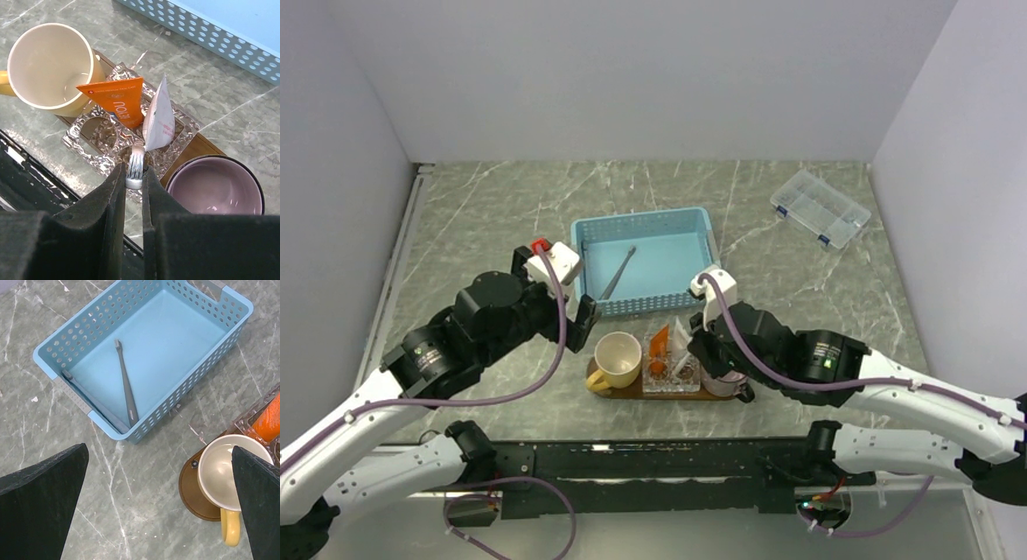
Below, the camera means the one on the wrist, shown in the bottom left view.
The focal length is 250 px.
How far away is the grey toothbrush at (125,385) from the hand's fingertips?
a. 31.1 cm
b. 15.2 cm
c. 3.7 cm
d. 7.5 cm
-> a. 31.1 cm
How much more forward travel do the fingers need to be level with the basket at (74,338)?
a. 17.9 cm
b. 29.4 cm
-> b. 29.4 cm
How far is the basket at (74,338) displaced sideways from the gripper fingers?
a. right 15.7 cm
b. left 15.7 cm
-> b. left 15.7 cm
